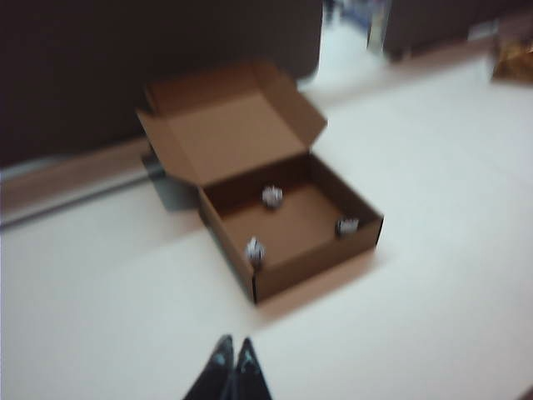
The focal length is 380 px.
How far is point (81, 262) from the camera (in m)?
0.547
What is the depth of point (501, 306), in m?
0.490
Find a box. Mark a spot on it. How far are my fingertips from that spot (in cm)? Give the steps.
Where the fingertips would meet: at (236, 352), depth ≈ 9.5 cm
Box: at (231, 131), depth ≈ 65.8 cm
Forward = object depth − fingertip depth = 65.8 − 9.5 = 56.3 cm
Right of the fingertips ≈ -6.3 cm
Down from the fingertips ≈ -15.9 cm
Straight-line distance = √(forward² + right² + down²) = √(56.3² + (-6.3)² + (-15.9)²) = 58.8 cm
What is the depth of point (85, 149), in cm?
73.2
